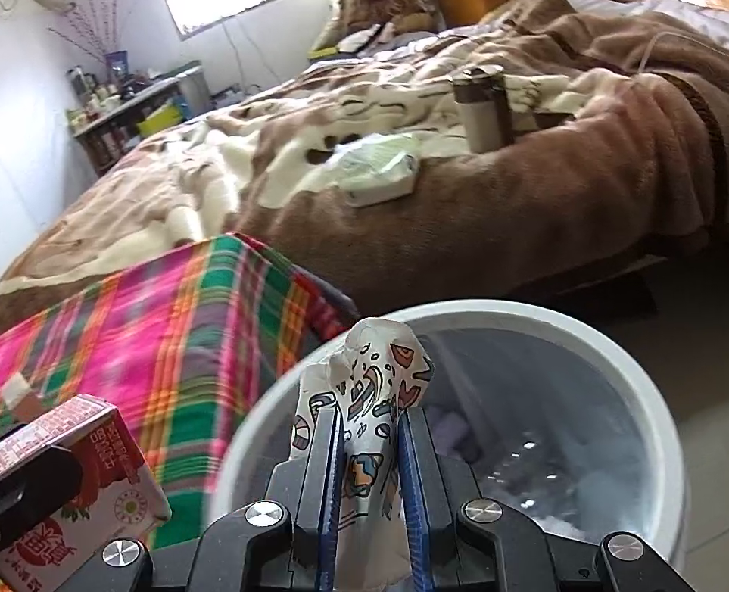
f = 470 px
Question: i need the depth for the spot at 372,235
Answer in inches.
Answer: 23.1 inches

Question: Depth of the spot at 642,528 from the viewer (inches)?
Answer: 6.3 inches

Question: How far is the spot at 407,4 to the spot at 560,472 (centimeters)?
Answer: 250.5 centimeters

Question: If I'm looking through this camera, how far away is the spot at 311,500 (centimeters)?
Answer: 8.1 centimeters

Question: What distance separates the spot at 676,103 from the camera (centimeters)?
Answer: 54.8 centimeters

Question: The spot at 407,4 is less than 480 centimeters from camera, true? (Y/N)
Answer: Y

